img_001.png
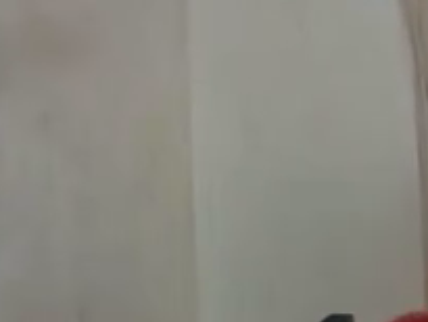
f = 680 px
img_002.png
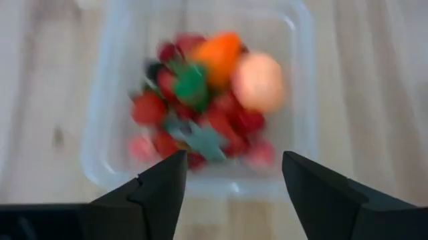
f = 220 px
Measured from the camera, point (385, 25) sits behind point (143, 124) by 7 cm.
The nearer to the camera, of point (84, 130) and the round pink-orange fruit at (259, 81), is the round pink-orange fruit at (259, 81).
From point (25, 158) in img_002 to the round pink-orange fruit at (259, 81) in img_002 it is 22 cm.
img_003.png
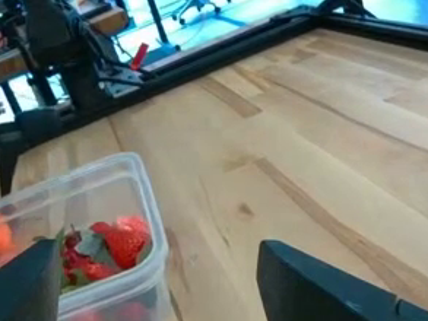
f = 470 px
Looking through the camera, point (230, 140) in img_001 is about 12 cm away.
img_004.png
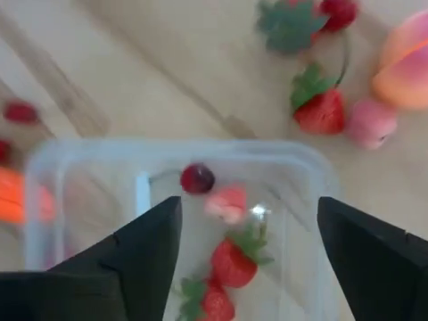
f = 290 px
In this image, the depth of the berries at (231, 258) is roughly 21 cm.
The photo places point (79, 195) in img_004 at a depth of 25 cm.
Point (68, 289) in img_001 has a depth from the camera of 13 cm.
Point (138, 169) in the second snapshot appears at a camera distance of 20 cm.
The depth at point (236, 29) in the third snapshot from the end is 24 cm.
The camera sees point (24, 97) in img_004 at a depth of 26 cm.
